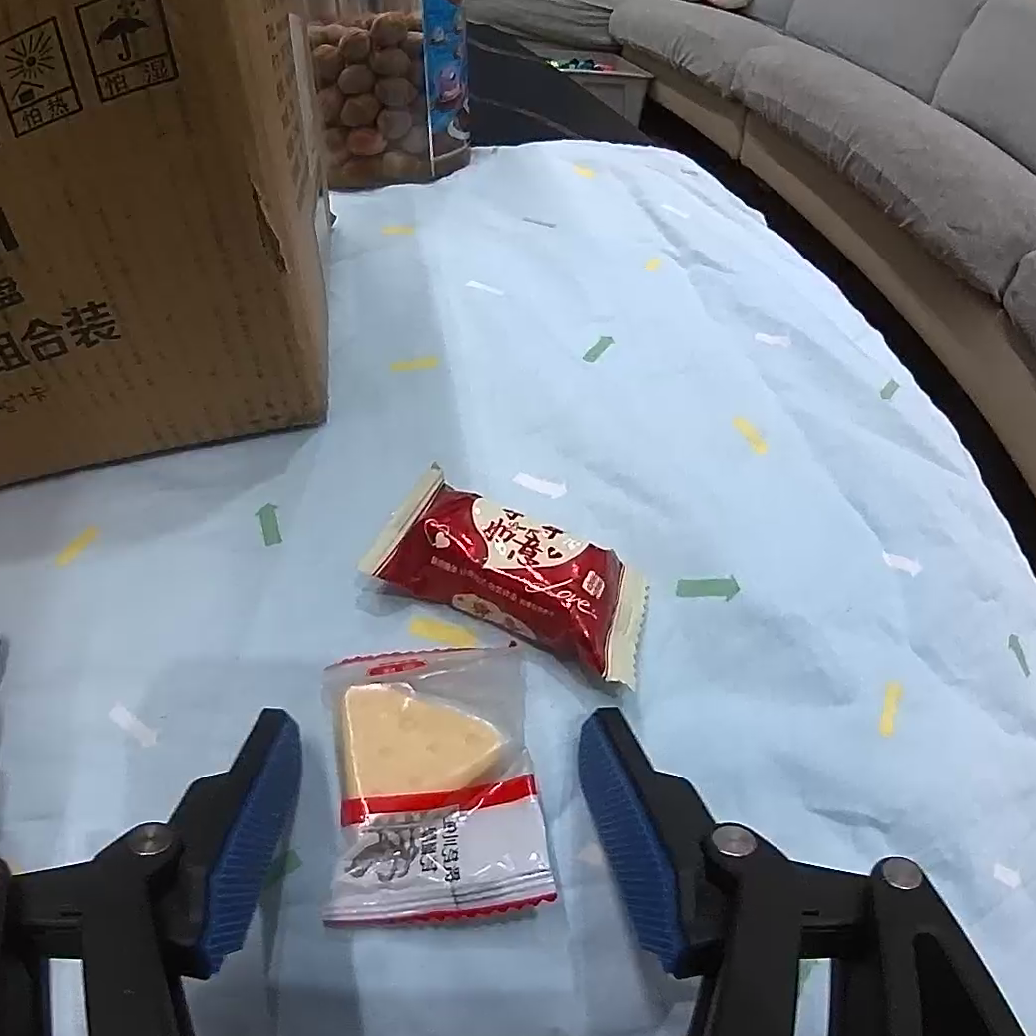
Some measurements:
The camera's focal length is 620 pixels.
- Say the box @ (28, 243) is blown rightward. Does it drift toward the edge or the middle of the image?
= the middle
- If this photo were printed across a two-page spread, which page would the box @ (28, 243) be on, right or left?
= left
